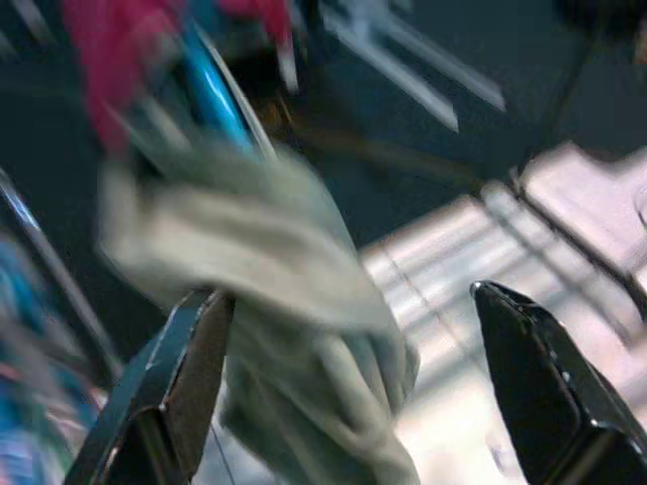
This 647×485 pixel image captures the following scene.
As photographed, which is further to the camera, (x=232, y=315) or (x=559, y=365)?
(x=232, y=315)

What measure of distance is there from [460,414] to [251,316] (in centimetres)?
81.3

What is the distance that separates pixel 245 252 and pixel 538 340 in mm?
78

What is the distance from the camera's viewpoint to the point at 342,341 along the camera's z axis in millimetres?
113

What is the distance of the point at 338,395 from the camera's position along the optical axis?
114 millimetres

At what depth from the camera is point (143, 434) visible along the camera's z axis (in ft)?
0.212

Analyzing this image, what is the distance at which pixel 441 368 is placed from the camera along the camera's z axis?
84.7 cm

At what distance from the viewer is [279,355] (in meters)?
0.114

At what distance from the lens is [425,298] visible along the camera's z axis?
3.006ft

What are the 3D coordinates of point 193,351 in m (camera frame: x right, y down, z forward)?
(-0.025, 0.021, 0.078)

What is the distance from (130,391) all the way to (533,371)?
0.244ft

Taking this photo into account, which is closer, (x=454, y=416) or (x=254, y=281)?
(x=254, y=281)

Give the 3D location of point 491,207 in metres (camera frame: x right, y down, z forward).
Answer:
(0.421, -0.083, 1.042)

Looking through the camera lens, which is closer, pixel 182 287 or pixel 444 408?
pixel 182 287

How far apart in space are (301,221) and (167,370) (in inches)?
2.28

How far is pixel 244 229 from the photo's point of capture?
4.80 inches

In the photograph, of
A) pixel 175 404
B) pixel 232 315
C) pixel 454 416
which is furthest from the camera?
pixel 454 416

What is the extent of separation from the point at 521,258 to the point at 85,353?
99.4cm

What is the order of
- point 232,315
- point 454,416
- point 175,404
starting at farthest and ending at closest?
point 454,416 → point 232,315 → point 175,404

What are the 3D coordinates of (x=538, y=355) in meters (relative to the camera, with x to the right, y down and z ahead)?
(0.041, 0.022, 0.079)

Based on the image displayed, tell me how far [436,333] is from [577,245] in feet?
1.273

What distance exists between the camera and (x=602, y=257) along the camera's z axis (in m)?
0.906

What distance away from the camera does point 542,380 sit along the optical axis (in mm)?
78
